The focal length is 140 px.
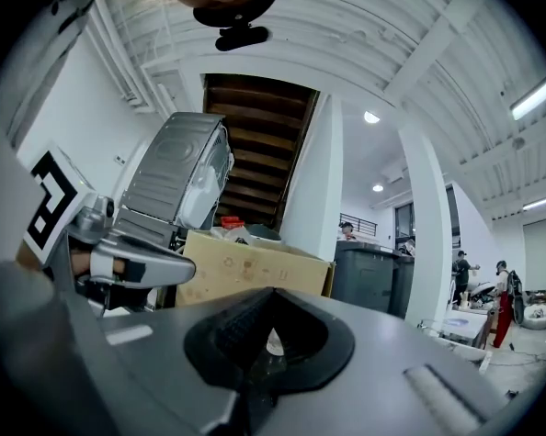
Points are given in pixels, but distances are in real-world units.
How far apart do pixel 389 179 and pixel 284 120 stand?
5915mm

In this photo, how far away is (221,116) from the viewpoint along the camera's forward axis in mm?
855

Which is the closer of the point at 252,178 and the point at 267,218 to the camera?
the point at 252,178

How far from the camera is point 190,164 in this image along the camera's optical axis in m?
0.756

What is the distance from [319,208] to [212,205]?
0.791 metres

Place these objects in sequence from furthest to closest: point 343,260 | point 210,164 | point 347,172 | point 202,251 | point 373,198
1. point 373,198
2. point 347,172
3. point 210,164
4. point 343,260
5. point 202,251

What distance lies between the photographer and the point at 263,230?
139.0 cm

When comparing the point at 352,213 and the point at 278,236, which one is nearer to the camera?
the point at 278,236

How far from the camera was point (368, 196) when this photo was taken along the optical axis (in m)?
6.453

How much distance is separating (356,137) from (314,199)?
4391mm

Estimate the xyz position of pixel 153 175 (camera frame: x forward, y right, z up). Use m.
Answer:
(0.711, -0.754, 0.271)

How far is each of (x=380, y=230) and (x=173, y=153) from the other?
8020 millimetres

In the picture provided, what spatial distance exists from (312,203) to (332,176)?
0.839 feet

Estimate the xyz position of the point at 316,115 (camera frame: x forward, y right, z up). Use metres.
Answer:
(1.483, 0.543, 1.299)

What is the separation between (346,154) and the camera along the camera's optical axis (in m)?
4.520

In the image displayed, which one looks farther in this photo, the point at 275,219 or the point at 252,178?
the point at 275,219

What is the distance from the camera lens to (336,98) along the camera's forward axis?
39.74 inches

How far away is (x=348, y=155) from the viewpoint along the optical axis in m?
4.528

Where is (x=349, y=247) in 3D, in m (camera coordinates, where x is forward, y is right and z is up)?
(0.817, 0.494, -0.188)

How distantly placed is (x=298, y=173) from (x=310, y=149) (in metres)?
0.465

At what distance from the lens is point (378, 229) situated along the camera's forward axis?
238.38 inches

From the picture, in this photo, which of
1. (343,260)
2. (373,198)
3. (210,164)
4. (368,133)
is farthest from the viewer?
(373,198)

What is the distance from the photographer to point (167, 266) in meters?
0.111
